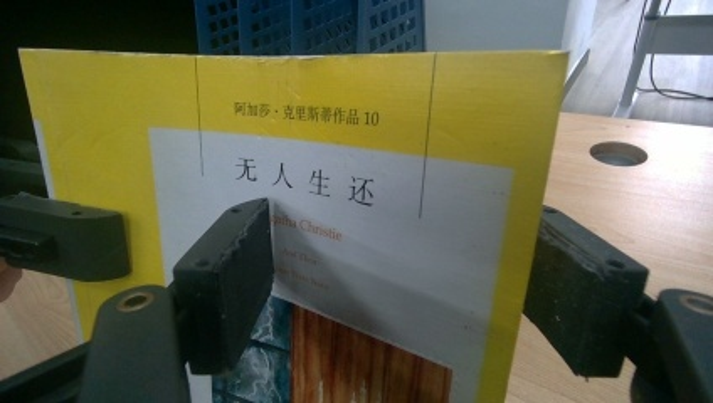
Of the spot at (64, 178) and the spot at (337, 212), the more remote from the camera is the spot at (64, 178).
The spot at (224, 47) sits 19.1 inches from the camera.
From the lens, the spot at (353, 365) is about 4.0 inches away.
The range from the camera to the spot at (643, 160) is 14.3 inches.
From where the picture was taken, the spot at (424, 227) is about 3.4 inches away.
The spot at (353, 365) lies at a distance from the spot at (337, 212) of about 1.7 inches.
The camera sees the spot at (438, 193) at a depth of 3.3 inches.
